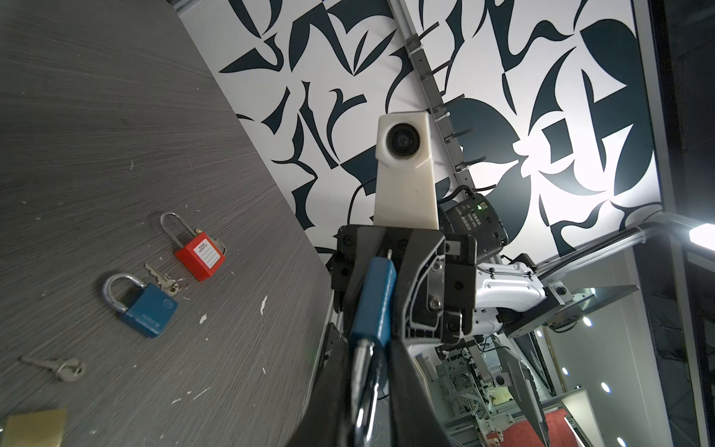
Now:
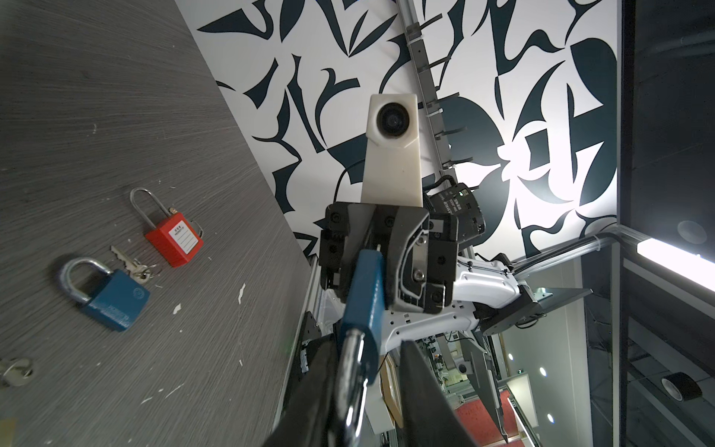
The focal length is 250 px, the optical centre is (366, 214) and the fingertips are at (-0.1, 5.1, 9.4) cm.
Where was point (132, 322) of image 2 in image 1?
[163, 329]
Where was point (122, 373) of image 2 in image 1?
[155, 375]
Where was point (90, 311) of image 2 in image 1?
[127, 319]
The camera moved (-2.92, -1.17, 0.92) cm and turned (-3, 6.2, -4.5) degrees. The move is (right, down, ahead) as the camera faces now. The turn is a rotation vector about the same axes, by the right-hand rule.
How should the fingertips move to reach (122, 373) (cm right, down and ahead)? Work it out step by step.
Match in image 1: (155, 375)
Lens distortion: small
Corrected for the turn = (155, 375) rotated by (3, -6.2, 4.5) degrees = (99, 354)
Parallax in x = 99 - 122 = -23 px
Pixels from centre = 99 - 366 = -267 px
Depth = (focal length * move right - pixels from centre * move ahead) / parallax = (250 * (-2.92) - (-267) * 0.92) / (-23) = (-730 - (-245.64)) / (-23) = -484.36 / (-23) = 21.1 cm
Right of the camera: about -20.7 cm
Down from the camera: about 12.7 cm
From the fingertips = (right, down, depth) - fingertips = (-20.7, 12.7, 21.1) - (-0.1, 5.1, 9.4) = (-20.6, 7.6, 11.7) cm
Between the fingers? no
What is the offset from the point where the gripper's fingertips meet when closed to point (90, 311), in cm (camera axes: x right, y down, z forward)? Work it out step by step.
Match in image 1: (127, 319)
Lens distortion: small
Corrected for the turn = (127, 319) rotated by (3, -6.2, 4.5) degrees = (67, 294)
Parallax in x = 67 - 90 = -23 px
Pixels from centre = 67 - 366 = -299 px
Depth = (focal length * move right - pixels from centre * move ahead) / parallax = (250 * (-2.92) - (-299) * 0.92) / (-23) = (-730 - (-275.08)) / (-23) = -454.92 / (-23) = 19.8 cm
Right of the camera: about -21.9 cm
Down from the camera: about 7.3 cm
From the fingertips = (right, down, depth) - fingertips = (-21.9, 7.3, 19.8) - (-0.1, 5.1, 9.4) = (-21.8, 2.2, 10.4) cm
Between the fingers? no
